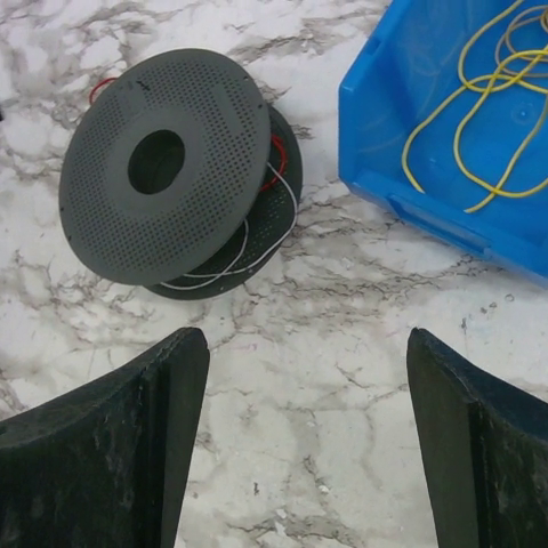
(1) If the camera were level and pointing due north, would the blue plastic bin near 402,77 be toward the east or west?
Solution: East.
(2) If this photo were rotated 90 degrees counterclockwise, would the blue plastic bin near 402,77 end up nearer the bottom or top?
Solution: Top.
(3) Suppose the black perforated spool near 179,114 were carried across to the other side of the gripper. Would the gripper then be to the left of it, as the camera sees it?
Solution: Yes.
